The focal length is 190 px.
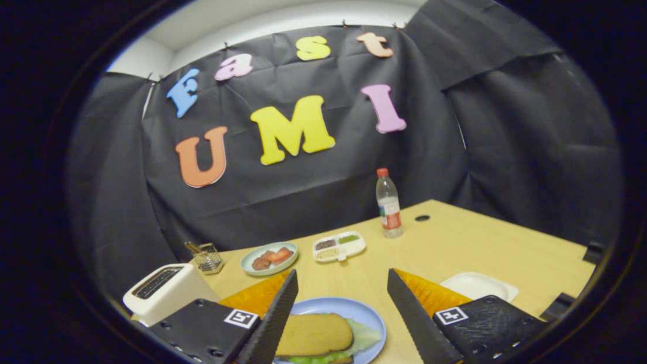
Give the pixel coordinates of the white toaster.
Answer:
(164,290)

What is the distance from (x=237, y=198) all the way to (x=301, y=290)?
0.62 meters

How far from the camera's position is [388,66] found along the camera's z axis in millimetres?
841

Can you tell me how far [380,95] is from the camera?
856 millimetres

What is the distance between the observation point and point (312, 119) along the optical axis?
0.86m

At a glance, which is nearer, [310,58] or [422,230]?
[422,230]

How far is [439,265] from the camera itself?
0.30 meters

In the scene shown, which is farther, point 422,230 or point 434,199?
point 434,199

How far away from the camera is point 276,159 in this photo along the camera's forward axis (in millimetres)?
850

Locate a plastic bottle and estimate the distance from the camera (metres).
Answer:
(389, 203), 0.503 metres

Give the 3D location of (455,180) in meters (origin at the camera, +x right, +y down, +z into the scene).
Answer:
(0.728, -0.016, 0.860)

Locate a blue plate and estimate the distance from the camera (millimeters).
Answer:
[371, 320], 193 millimeters

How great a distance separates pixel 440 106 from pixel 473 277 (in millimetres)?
1010

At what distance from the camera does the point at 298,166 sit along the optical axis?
0.86 metres

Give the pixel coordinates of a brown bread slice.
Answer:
(313, 335)

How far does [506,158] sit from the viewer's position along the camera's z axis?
54.8cm

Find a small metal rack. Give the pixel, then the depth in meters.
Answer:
[206,258], 0.506 meters

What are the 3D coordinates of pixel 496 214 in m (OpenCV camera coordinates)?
(0.920, 0.194, 0.666)

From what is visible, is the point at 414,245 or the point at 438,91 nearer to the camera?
the point at 414,245

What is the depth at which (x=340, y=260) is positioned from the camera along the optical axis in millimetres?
453

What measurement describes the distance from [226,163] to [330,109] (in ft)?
1.93

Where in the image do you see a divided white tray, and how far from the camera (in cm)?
[339,245], 53.5 cm

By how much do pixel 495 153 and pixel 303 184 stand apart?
969mm
